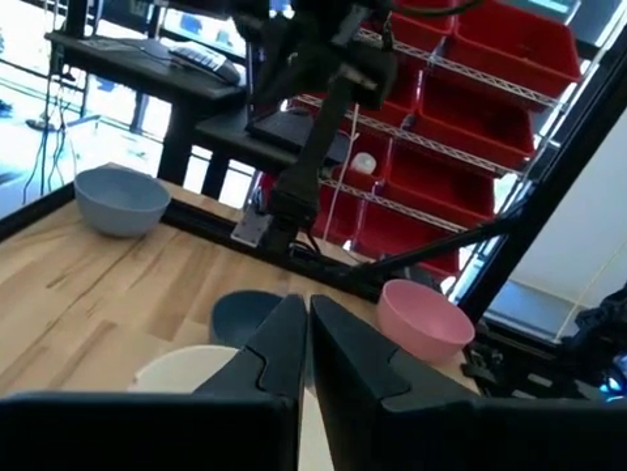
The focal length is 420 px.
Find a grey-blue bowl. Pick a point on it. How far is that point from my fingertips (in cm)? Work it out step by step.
Where the fingertips would meet: at (299, 314), depth ≈ 11.0 cm
Grey-blue bowl: at (103, 185), depth ≈ 71.3 cm
Ahead = object depth − fingertip depth = 71.3 − 11.0 = 60.3 cm
Right of the fingertips ≈ -27.4 cm
Down from the fingertips ≈ -11.2 cm
Total distance = √(ahead² + right² + down²) = √(60.3² + (-27.4)² + (-11.2)²) = 67.2 cm
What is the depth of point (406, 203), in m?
2.16
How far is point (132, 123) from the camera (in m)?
3.57
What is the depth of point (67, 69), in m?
1.07
